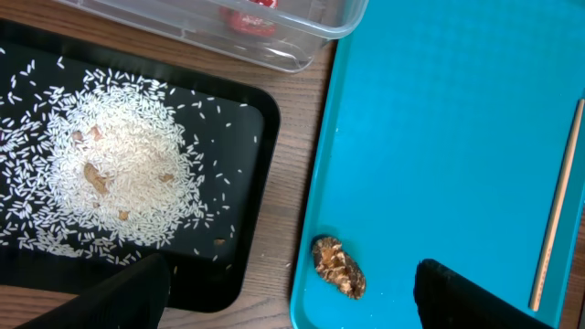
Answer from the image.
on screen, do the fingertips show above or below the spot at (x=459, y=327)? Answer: above
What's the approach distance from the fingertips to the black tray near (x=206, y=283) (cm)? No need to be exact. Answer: 12
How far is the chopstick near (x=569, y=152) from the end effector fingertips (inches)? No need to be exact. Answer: 15
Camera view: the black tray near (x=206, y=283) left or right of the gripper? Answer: left
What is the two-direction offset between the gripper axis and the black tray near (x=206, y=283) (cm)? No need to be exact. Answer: left 8, down 14
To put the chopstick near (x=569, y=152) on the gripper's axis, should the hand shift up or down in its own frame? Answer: down
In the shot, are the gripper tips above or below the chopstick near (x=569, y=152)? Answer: below
